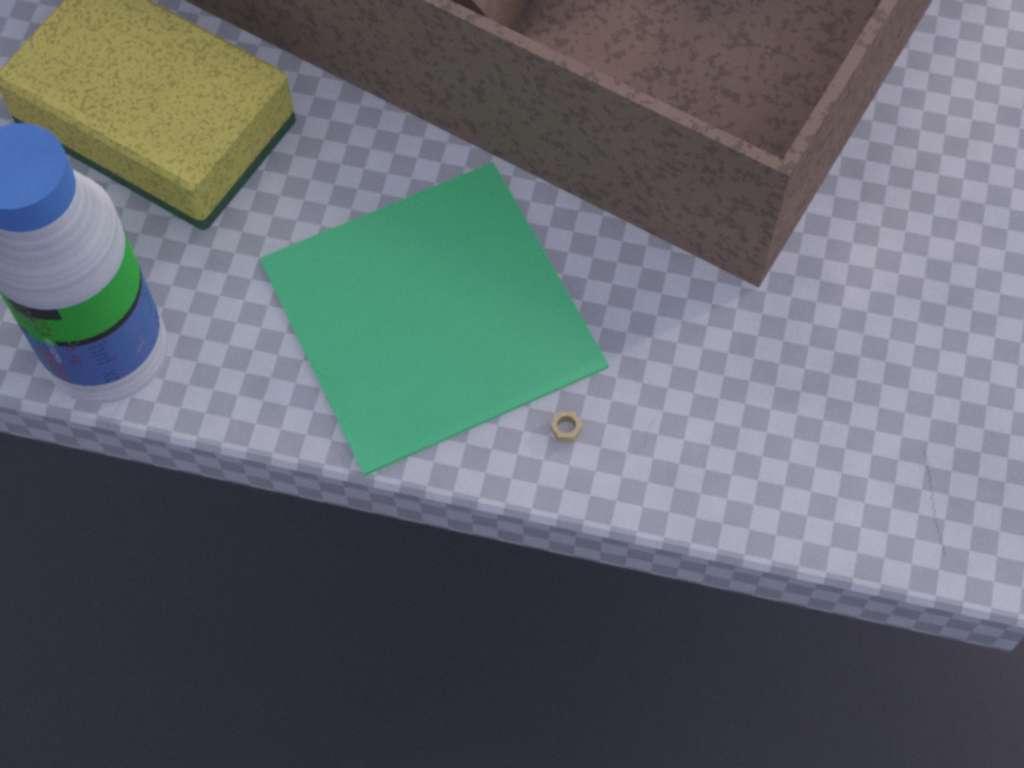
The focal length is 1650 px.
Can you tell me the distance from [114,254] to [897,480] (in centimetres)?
27.3

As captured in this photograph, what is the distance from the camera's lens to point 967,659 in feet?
4.26

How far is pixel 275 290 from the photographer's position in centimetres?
59.9

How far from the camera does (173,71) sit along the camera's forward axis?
0.61 m

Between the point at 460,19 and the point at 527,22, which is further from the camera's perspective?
the point at 527,22

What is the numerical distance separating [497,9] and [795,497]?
211 mm

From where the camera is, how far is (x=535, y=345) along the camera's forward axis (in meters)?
0.59

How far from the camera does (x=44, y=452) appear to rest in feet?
4.52

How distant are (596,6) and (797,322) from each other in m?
0.16

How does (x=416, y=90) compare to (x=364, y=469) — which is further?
(x=416, y=90)

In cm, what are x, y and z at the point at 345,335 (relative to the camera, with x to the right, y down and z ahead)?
(-6.0, -1.7, 59.1)

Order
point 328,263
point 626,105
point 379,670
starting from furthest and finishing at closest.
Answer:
point 379,670 > point 328,263 > point 626,105

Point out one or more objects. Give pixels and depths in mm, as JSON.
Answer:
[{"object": "bottle", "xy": [73, 274], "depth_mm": 507}, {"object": "sponge", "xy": [150, 102], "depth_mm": 600}]

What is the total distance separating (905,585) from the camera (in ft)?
1.81

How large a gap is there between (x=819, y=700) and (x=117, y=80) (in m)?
0.86

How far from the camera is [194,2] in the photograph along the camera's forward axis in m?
0.66

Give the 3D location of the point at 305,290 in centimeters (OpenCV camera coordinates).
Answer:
(-7.5, -3.4, 59.9)

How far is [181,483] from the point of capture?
1.37m
